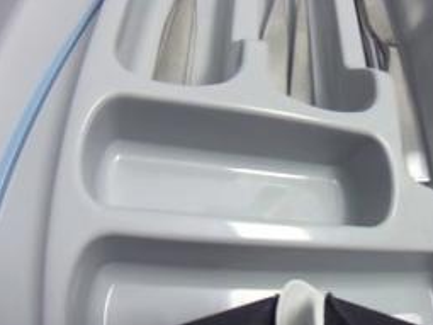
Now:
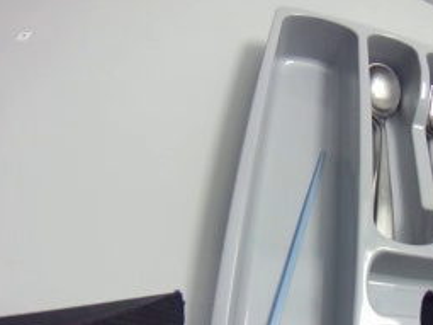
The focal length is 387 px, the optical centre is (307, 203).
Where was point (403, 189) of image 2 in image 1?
[213, 25]
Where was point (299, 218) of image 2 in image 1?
[46, 73]
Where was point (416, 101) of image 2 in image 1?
out of view
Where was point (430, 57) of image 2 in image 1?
out of view
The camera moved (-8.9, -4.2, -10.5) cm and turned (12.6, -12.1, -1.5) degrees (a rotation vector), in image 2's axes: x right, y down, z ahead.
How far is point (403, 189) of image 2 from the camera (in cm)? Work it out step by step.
Same point in image 1: (213, 25)
Lens distortion: too large to triangulate
Depth ~ 33.1 cm
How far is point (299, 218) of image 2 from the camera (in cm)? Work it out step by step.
Same point in image 1: (46, 73)
Lens distortion: too large to triangulate
Depth ~ 29.6 cm
